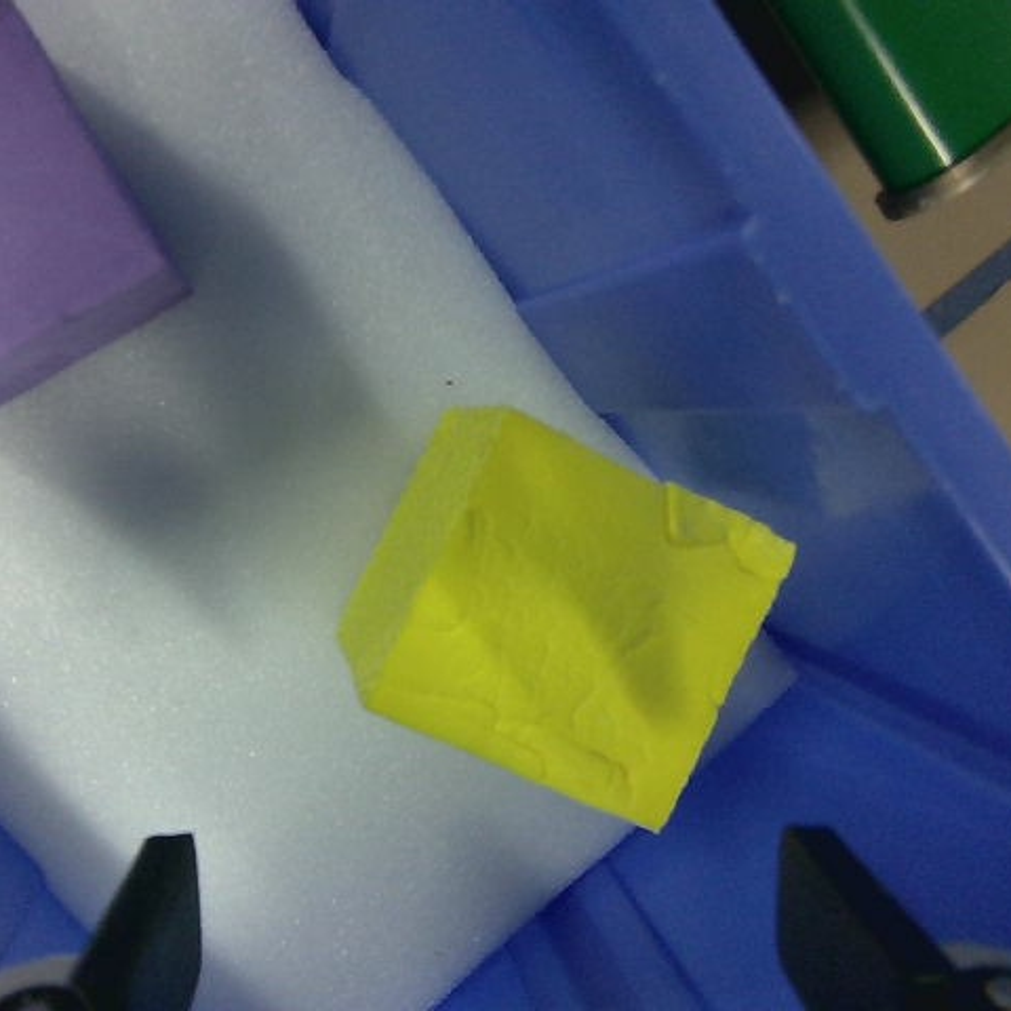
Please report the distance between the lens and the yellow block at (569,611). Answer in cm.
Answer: 17.2 centimetres
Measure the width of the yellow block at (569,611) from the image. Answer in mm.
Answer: 79 millimetres
